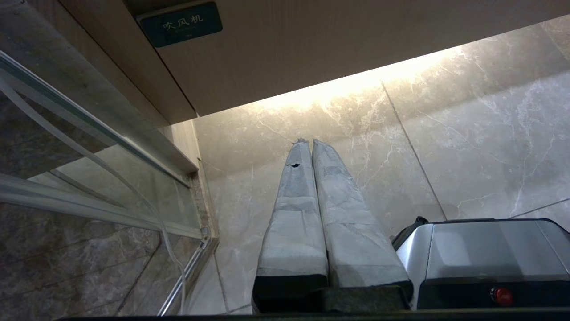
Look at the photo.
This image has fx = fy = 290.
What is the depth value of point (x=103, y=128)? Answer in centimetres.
approx. 39 centimetres
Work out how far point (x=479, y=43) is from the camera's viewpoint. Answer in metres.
approx. 0.91 metres
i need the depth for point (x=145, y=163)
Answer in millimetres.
approx. 507 millimetres
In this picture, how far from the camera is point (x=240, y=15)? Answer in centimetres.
approx. 40 centimetres
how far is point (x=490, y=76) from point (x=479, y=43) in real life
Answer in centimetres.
approx. 13 centimetres
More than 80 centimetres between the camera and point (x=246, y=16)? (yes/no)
no
